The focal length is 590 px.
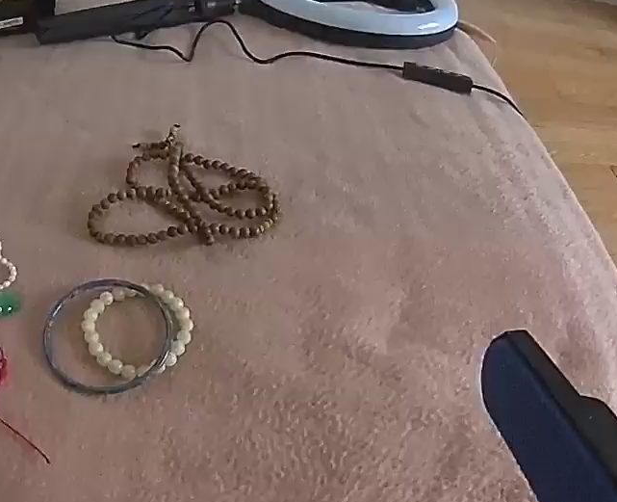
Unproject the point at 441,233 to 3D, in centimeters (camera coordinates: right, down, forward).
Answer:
(9.0, -1.0, 39.5)

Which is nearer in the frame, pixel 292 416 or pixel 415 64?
pixel 292 416

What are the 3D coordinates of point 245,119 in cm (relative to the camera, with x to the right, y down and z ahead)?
(-4.9, -10.4, 46.2)

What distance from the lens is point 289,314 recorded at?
0.335 metres

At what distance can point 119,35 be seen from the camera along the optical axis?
537mm

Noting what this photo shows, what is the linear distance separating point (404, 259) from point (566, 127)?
972 mm

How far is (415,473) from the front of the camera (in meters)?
0.274

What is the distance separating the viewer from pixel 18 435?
10.03 inches

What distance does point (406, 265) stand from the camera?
372 mm

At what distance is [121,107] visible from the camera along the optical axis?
453 mm

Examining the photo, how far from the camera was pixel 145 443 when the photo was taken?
268 mm

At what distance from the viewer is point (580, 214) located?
0.448m

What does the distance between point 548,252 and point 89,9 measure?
466 mm

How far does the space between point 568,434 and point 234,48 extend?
520 millimetres

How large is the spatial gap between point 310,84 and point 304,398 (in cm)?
30.8

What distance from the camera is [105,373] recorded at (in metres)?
0.290

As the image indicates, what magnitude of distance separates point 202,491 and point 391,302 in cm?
15.8

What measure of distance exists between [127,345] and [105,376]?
2.2cm

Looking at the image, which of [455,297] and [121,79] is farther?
[121,79]

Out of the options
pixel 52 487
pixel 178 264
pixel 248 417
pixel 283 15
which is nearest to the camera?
pixel 52 487

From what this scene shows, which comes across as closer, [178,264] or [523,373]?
[523,373]

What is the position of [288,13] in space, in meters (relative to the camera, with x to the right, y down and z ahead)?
(-0.017, -0.240, 0.568)

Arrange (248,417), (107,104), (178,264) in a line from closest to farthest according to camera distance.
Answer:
(248,417) → (178,264) → (107,104)
